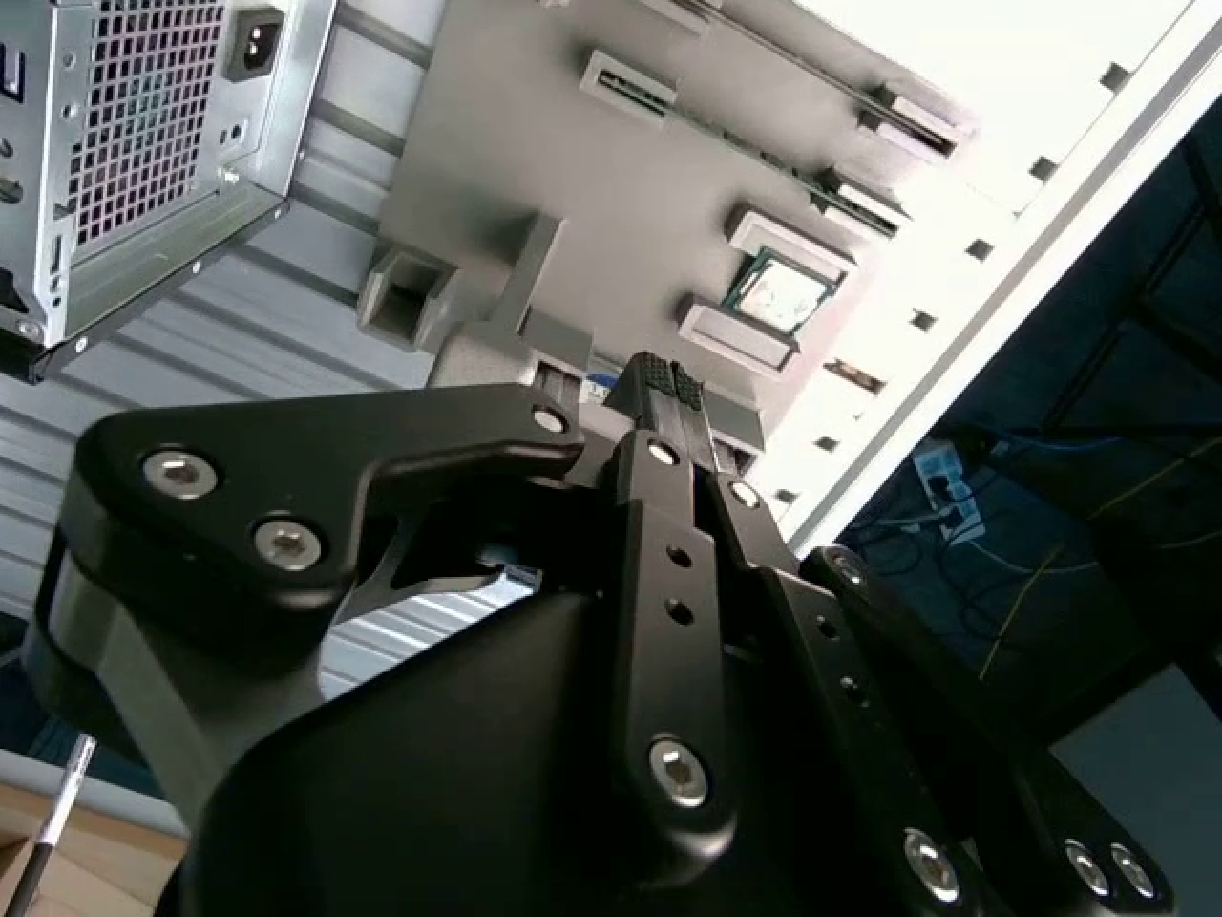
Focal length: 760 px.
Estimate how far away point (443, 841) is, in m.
0.06
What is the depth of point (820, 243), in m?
0.33
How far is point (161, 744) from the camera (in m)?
0.07
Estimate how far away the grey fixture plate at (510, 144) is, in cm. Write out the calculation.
Actual size ≈ 21.4 cm
Opposite edges: (418, 99), (870, 274)
Apparent size = √((870 - 418)² + (274 - 99)²) = 485 px
Distance = focal length × actual size / apparent size = 760 × 21.4 / 485 = 33.5 cm
